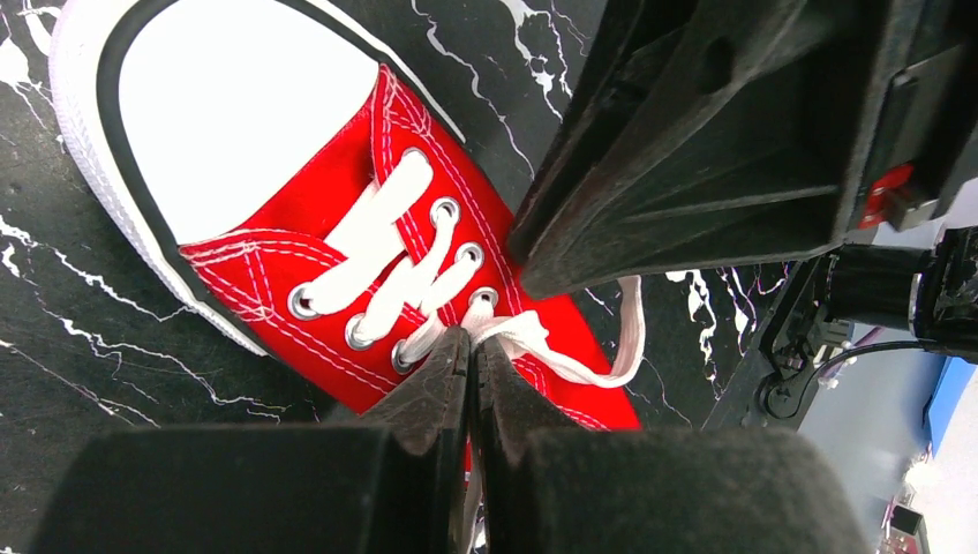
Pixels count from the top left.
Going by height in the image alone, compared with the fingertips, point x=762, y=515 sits lower.
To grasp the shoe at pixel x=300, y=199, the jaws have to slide left.
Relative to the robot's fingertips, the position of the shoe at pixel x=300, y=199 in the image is higher.
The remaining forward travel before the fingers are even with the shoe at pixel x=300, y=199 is 9 mm.
